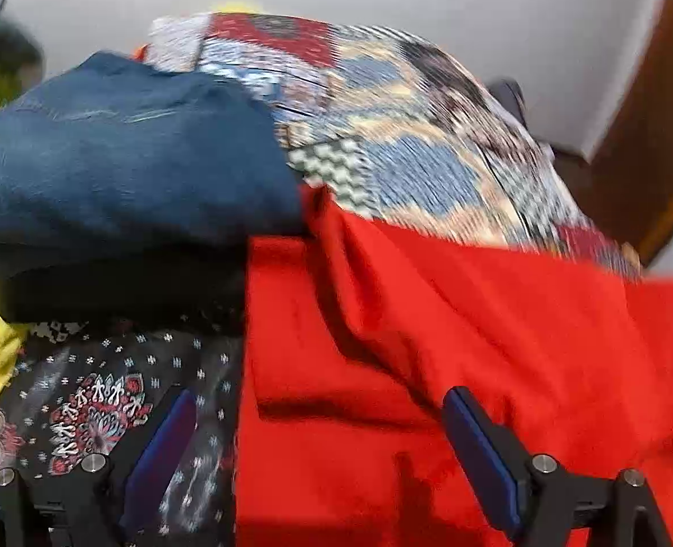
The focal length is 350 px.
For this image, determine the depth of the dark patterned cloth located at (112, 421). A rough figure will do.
Around 0.17 meters.

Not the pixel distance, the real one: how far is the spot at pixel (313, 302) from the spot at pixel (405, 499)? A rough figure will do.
Roughly 0.12 meters in a straight line.

